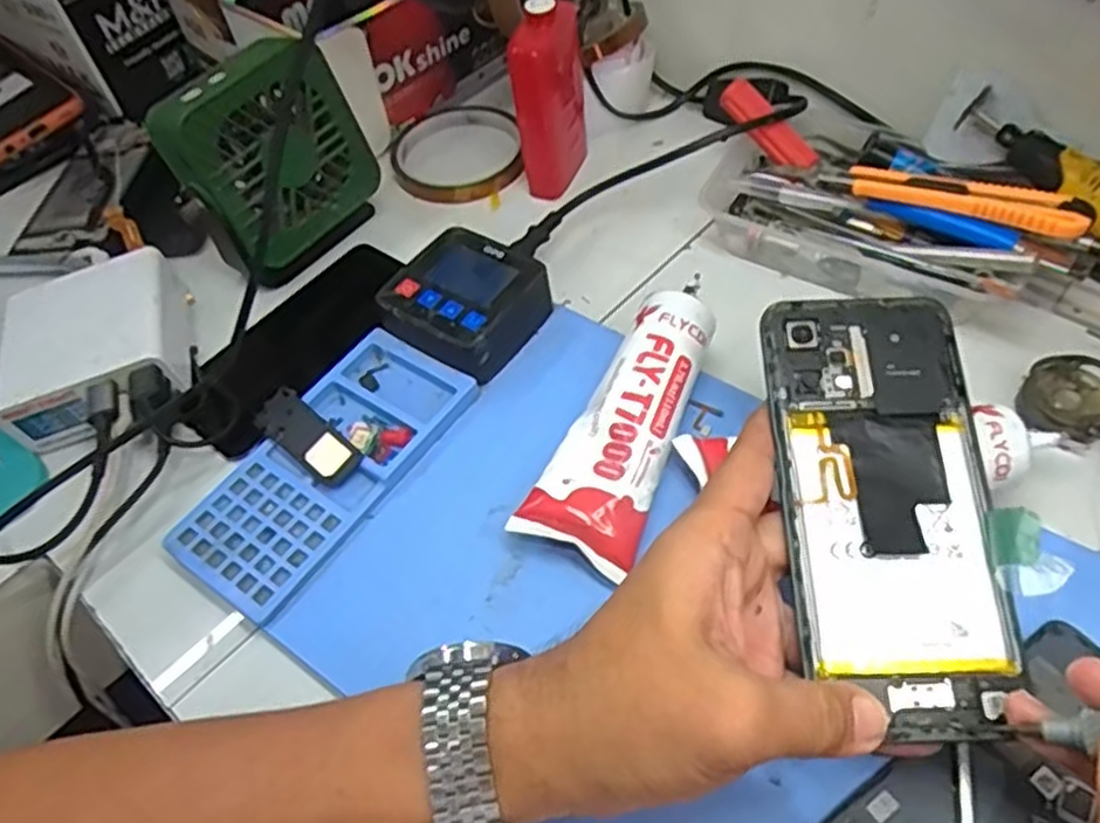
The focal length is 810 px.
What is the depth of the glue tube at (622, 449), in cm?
37.4
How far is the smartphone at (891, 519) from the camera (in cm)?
29.4
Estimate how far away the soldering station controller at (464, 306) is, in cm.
42.6
